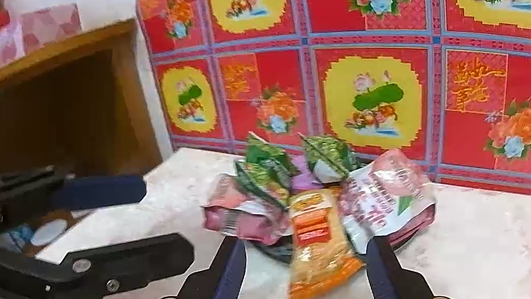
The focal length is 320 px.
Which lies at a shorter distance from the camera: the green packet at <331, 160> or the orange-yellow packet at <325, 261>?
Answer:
The orange-yellow packet
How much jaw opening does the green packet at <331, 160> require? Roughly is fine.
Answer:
Approx. 4 cm
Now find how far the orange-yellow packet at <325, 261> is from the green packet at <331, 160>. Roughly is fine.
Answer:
Approx. 9 cm
